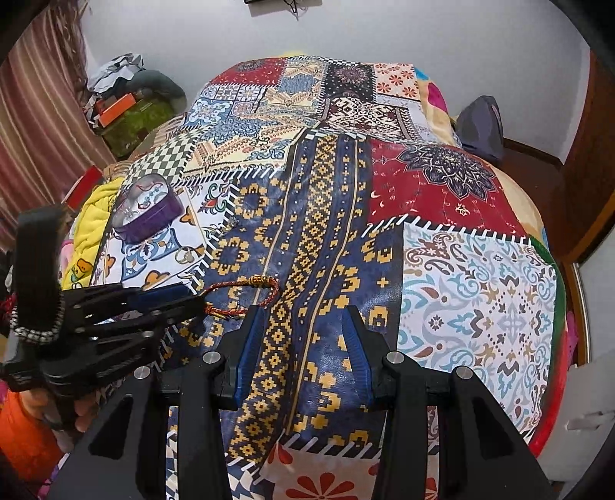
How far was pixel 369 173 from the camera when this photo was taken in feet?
0.767

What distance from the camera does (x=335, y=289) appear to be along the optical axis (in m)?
0.150

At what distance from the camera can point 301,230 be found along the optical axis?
0.753 feet

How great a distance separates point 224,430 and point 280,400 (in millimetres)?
46

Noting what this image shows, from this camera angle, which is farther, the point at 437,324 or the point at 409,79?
the point at 409,79

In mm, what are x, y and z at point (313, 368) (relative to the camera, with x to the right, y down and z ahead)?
(7, 64, 122)

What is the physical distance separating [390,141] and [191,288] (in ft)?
0.880

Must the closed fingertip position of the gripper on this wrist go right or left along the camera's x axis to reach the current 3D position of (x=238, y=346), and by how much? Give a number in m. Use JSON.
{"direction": "left", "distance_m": 0.025}

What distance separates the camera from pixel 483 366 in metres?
0.089

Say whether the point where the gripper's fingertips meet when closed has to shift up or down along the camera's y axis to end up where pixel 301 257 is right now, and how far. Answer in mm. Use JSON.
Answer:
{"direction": "up", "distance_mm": 34}

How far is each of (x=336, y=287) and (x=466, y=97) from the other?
161.7 cm

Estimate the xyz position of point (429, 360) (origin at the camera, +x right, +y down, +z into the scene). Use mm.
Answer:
(71, 58, 107)

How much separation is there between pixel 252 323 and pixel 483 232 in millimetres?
174

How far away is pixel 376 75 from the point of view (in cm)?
50.8

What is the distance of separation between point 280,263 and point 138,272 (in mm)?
166

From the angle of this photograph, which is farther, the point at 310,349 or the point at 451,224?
the point at 451,224

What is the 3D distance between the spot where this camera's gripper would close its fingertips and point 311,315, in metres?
0.018

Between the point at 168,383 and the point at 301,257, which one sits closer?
the point at 168,383

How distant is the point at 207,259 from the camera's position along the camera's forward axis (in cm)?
22.3

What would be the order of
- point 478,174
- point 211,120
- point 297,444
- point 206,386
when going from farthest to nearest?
1. point 211,120
2. point 478,174
3. point 297,444
4. point 206,386

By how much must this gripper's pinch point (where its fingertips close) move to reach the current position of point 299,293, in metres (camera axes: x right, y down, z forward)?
(-0.001, -0.008, 0.045)

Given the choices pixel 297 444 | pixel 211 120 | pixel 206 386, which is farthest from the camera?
pixel 211 120

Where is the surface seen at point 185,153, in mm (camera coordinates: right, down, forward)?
(-183, -161, 323)

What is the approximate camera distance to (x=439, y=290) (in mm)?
117

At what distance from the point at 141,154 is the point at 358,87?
1026 millimetres

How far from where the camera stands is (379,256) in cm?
14.8

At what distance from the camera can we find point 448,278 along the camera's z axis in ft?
0.389
